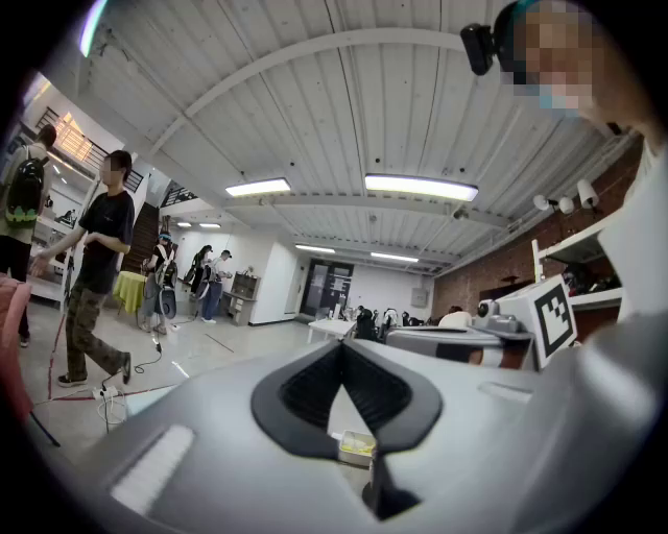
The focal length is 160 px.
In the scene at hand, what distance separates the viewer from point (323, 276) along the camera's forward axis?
201.47 inches

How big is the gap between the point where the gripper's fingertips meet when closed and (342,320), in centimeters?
348.1

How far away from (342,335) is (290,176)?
101.53 inches

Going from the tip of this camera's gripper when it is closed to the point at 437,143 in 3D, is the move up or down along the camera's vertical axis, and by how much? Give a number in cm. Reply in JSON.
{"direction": "up", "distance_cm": 131.1}

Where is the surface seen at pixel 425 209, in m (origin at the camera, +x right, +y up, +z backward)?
(1.332, 0.847, -2.097)

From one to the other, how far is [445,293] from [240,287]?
224.07 inches

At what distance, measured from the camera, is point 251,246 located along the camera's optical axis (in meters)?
4.21

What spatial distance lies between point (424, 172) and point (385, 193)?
681 millimetres

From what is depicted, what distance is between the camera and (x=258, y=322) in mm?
3807

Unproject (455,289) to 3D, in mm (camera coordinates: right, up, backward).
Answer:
(3030, -605, -3417)

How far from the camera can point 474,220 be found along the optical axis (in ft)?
6.20

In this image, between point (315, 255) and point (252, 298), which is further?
point (315, 255)

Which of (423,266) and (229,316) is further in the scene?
(423,266)

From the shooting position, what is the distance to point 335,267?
5.10m

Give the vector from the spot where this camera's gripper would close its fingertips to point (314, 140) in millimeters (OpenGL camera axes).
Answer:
(-255, 1509, -1421)

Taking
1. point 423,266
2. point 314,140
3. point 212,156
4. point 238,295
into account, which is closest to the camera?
point 314,140

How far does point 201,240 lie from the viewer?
474.4 centimetres

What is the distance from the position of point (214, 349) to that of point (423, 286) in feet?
17.32

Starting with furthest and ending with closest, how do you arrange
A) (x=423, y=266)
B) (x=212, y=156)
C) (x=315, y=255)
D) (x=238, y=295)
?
(x=315, y=255) > (x=423, y=266) > (x=238, y=295) > (x=212, y=156)

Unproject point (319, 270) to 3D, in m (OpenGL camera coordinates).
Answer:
(-0.537, -0.166, -5.191)

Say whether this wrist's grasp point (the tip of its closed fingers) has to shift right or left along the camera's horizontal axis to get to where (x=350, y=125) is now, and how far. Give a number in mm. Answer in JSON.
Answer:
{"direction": "right", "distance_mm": 135}

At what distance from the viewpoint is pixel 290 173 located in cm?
216.0

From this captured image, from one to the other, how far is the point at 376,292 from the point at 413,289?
1170 millimetres

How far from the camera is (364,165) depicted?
1780 mm

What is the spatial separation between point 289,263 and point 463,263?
4.83 m

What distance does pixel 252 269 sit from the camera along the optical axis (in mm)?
4008

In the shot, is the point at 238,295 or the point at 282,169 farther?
the point at 238,295
